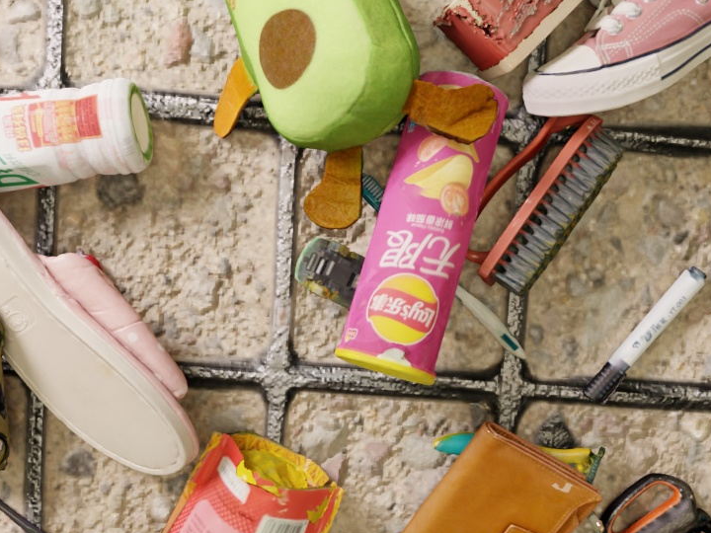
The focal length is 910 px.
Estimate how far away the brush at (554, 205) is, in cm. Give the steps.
Edges: (595, 115), (481, 278)
True span across the view ~ 14.6 cm
Span in the image = sqrt((595 - 481)**2 + (278 - 115)**2) = 199 px
Depth = focal length * true span / span in the image = 910 * 14.6 / 199 = 66.8 cm
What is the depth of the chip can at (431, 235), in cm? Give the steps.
Edges: (493, 87), (415, 382)
True span across the view ~ 21.5 cm
Span in the image = sqrt((493 - 415)**2 + (382 - 87)**2) = 305 px
Depth = focal length * true span / span in the image = 910 * 21.5 / 305 = 64.1 cm
